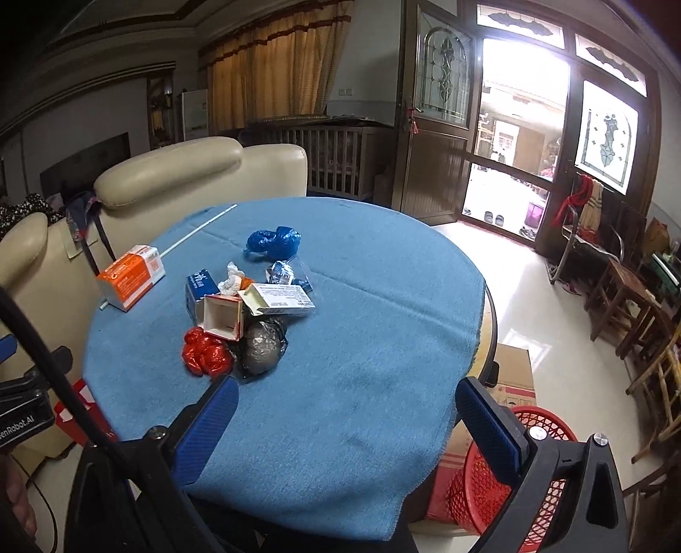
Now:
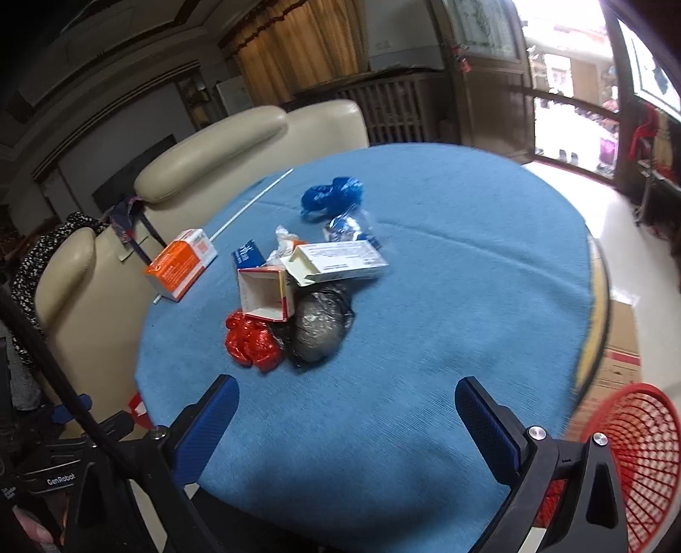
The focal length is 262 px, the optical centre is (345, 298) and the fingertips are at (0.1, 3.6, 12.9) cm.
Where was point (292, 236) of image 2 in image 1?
[240, 273]
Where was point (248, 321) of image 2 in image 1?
[206, 338]
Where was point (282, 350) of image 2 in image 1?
[234, 363]
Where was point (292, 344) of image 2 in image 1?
[242, 359]
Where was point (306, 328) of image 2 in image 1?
[255, 347]
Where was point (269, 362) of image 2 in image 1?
[221, 372]
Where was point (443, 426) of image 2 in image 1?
[355, 424]
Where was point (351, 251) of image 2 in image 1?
[289, 293]
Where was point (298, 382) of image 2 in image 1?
[242, 390]
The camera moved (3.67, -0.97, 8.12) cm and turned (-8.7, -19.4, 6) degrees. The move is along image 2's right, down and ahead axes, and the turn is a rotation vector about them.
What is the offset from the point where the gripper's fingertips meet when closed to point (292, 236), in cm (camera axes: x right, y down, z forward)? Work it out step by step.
Same point in image 1: (240, 273)
Lens distortion: too large to triangulate
Depth by eye: about 35.0 cm
Right of the camera: about -7.2 cm
Down from the camera: about -8.6 cm
Offset = (right, down, depth) - fingertips = (-7.2, -8.6, 35.0) - (0.1, 3.6, 12.9) = (-7.3, -12.2, 22.1) cm
Between the fingers? no
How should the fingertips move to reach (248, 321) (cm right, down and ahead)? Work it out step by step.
Same point in image 1: (206, 338)
Lens distortion: too large to triangulate
Depth by eye: about 25.5 cm
Right of the camera: about -9.9 cm
Down from the camera: about 2.3 cm
Offset = (right, down, depth) - fingertips = (-9.9, 2.3, 25.5) - (0.1, 3.6, 12.9) = (-10.0, -1.3, 12.6) cm
Between the fingers? no
